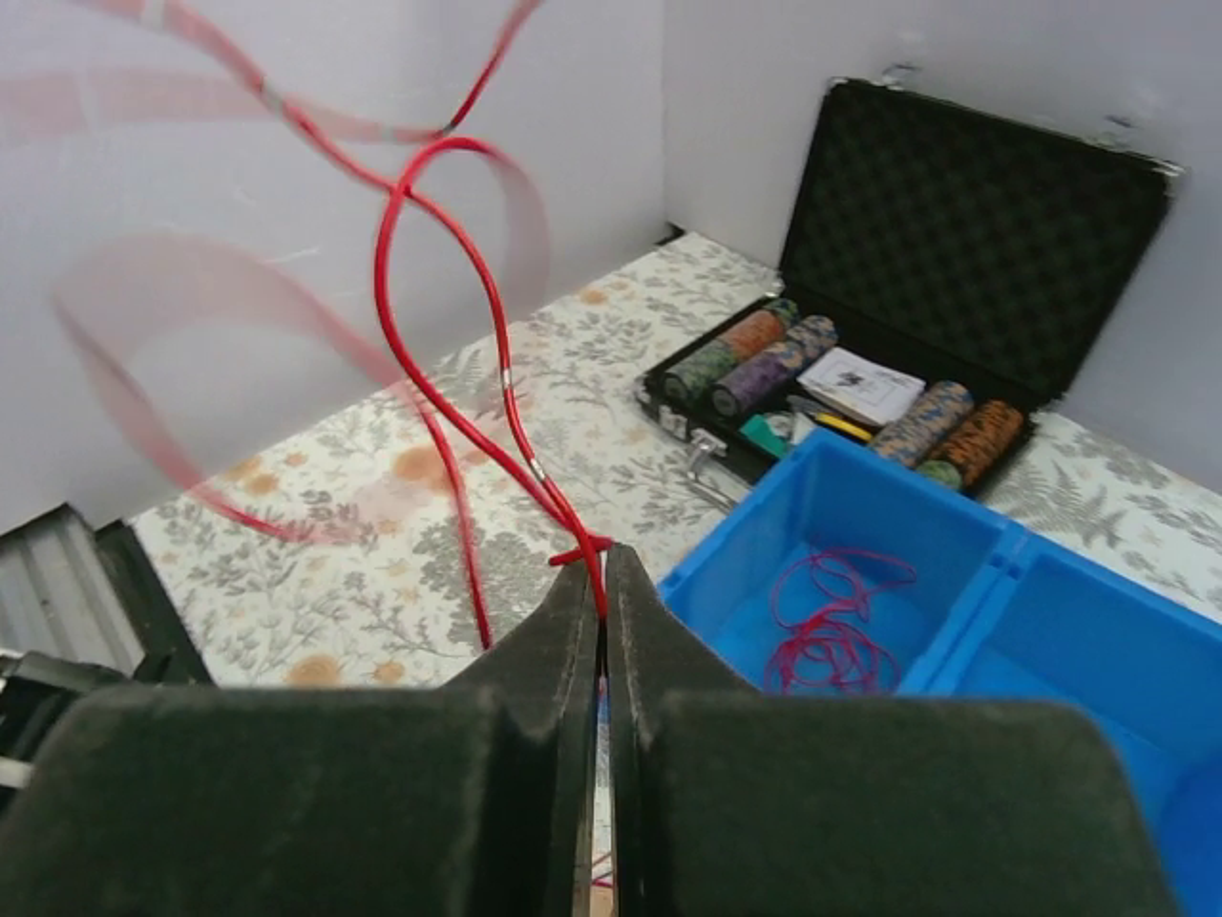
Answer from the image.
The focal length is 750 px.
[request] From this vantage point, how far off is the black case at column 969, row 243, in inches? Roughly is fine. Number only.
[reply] 25
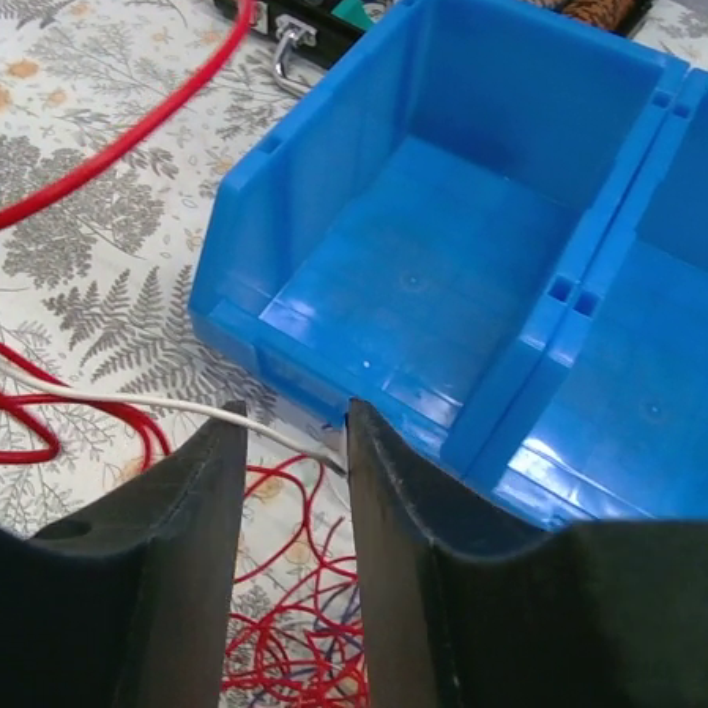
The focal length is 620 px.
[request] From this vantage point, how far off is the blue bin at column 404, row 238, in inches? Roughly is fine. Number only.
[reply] 16
